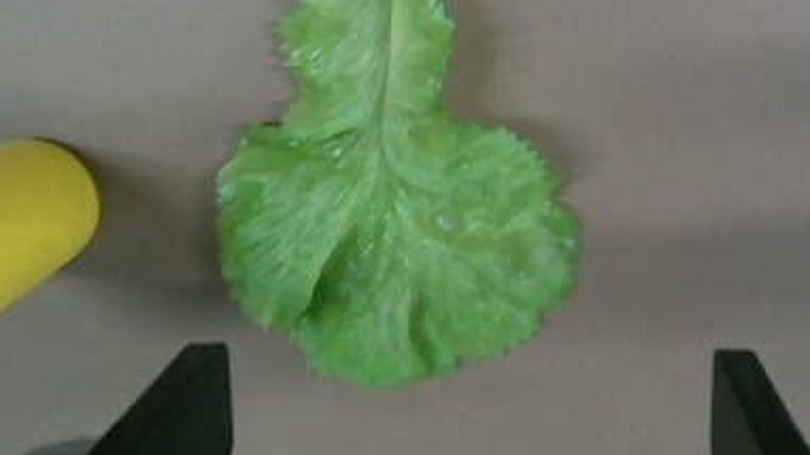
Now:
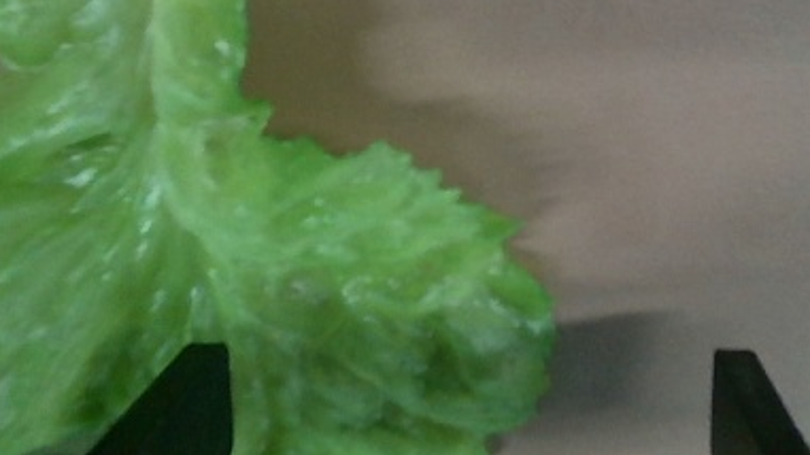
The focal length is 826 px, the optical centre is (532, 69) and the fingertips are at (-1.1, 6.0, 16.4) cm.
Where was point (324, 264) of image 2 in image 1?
[459, 199]
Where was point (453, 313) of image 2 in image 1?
[524, 233]
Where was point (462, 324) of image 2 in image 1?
[529, 239]
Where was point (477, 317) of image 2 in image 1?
[536, 236]
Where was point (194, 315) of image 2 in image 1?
[388, 227]
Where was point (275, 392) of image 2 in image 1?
[424, 276]
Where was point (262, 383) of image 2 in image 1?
[418, 270]
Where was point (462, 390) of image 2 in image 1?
[526, 278]
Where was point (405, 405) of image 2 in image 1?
[495, 285]
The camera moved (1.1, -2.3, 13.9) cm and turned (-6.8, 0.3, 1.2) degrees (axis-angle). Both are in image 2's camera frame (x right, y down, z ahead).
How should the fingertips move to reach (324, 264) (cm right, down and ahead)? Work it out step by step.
Match in image 1: (459, 199)
Lens distortion: small
With the camera's turn undone = (459, 199) rotated by (6.8, -0.3, -1.2) degrees = (457, 101)
Disparity in y = 101 - 264 = -163 px
Pixels from centre = 101 - 69 = 32 px
Depth = (focal length * move down - pixels from centre * move ahead) / disparity = (826 * (-2.3) - 32 * 13.9) / (-163) = (-1899.8 - 444.8) / (-163) = -2344.6 / (-163) = 14.4 cm
Right of the camera = (x - centre x) * depth / focal length = (324 - 532) * 14.4 / 826 = -3.6 cm
Down from the camera = (y - centre y) * depth / focal length = (264 - 69) * 14.4 / 826 = 3.4 cm
Offset = (right, down, depth) - fingertips = (-3.6, 3.4, 14.4) - (-1.1, 6.0, 16.4) = (-2.5, -2.6, -2.0) cm
If I closed now, would that point be between the fingertips? no
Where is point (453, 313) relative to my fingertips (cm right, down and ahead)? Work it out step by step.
Match in image 1: (524, 233)
Lens distortion: small
With the camera's turn undone = (524, 233) rotated by (6.8, -0.3, -1.2) degrees = (522, 133)
Disparity in y = 133 - 313 = -180 px
Pixels from centre = 133 - 69 = 64 px
Depth = (focal length * move down - pixels from centre * move ahead) / disparity = (826 * (-2.3) - 64 * 13.9) / (-180) = (-1899.8 - 889.6) / (-180) = -2789.4 / (-180) = 15.5 cm
Right of the camera = (x - centre x) * depth / focal length = (453 - 532) * 15.5 / 826 = -1.5 cm
Down from the camera = (y - centre y) * depth / focal length = (313 - 69) * 15.5 / 826 = 4.6 cm
Offset = (right, down, depth) - fingertips = (-1.5, 4.6, 15.5) - (-1.1, 6.0, 16.4) = (-0.4, -1.4, -0.9) cm
If I closed now, would that point be between the fingertips? maybe
